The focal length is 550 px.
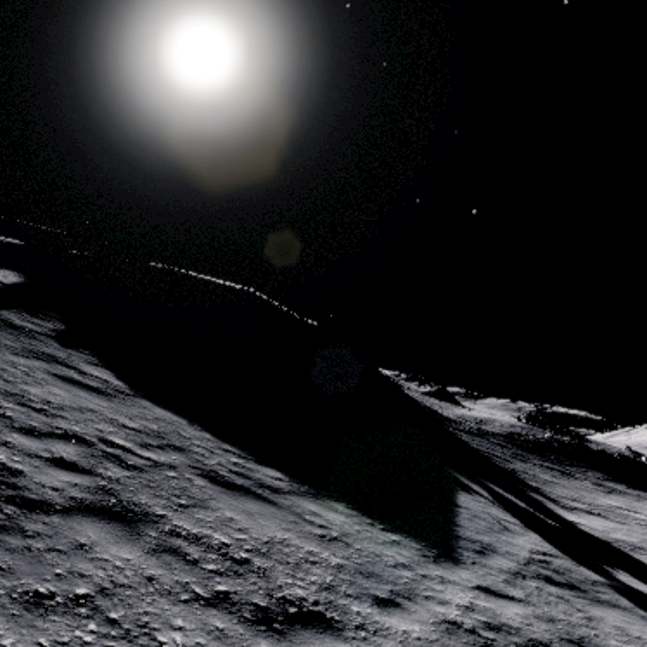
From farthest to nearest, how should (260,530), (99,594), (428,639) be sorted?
1. (260,530)
2. (428,639)
3. (99,594)

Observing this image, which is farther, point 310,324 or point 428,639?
point 310,324

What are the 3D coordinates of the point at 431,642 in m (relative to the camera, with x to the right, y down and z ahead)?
(1.07, 3.18, 5.70)

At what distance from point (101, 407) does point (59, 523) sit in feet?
14.7

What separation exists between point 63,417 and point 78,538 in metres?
3.53

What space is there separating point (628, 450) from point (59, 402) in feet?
187

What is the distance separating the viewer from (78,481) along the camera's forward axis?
6201mm

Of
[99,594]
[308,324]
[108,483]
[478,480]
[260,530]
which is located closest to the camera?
[99,594]

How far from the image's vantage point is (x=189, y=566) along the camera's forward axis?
5.33 m

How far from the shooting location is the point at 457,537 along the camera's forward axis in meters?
10.2

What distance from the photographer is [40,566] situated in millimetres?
4389

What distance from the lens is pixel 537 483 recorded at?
75.6ft

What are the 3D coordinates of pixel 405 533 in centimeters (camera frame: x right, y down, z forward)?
(131, 339, 915)

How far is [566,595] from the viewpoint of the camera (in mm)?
8878

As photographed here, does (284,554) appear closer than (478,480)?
Yes

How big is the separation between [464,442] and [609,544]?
47.4 feet

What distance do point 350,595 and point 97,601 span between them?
2840 mm

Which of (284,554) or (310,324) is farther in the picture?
(310,324)

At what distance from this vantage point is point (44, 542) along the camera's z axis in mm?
4742

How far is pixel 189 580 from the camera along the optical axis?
16.7 ft

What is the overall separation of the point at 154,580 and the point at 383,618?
2.45 metres

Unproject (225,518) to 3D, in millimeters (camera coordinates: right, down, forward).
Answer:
(-1211, 2382, 6848)

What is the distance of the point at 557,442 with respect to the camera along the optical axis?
1792 inches
